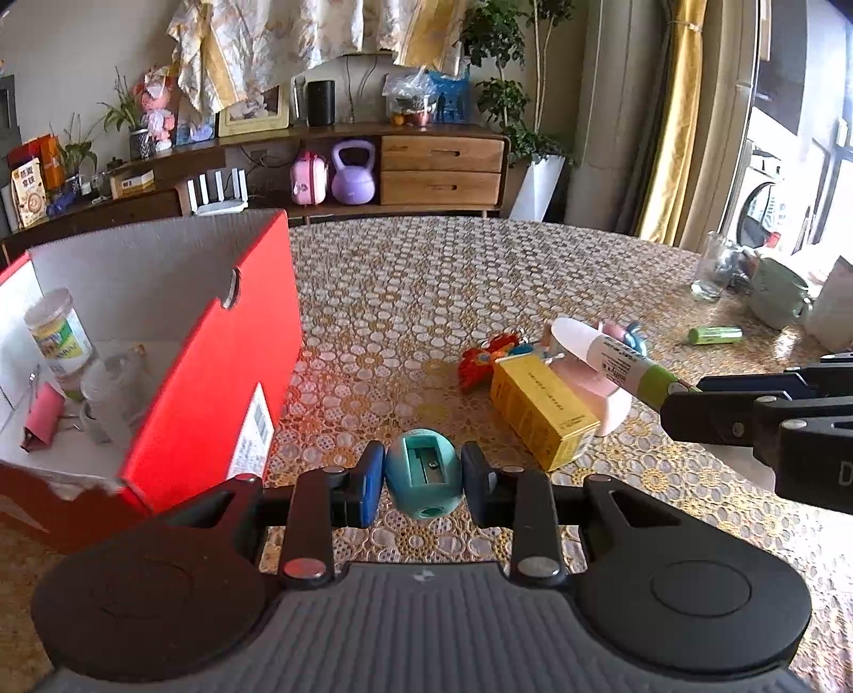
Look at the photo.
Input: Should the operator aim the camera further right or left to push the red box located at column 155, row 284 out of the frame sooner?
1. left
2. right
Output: 2
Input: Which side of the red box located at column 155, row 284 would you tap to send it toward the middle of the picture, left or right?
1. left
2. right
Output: 1
